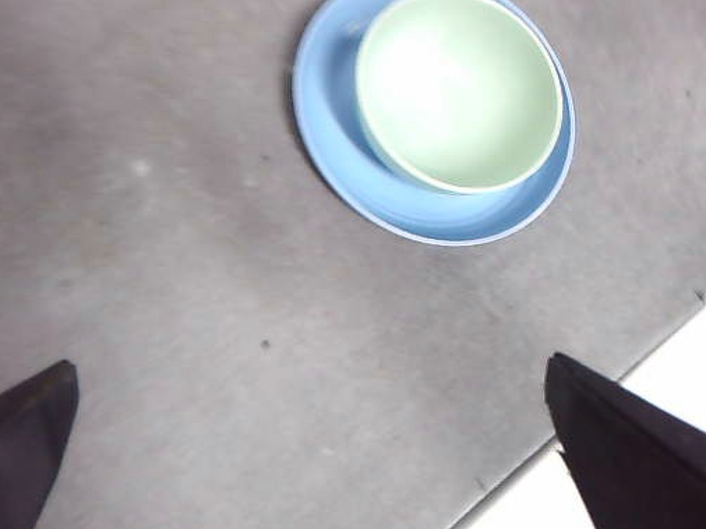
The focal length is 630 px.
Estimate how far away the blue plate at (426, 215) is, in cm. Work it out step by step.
Real size ≈ 20.4 cm
Edges: (328, 0), (540, 213)
Size in pixels = sqrt((540 - 328)^2 + (213 - 0)^2) = 301 px
Depth = focal length * real size / size in pixels = 630 * 20.4 / 301 = 42.7 cm
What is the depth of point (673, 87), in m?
0.510
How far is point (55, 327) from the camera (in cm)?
37.0
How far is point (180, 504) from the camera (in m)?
0.360
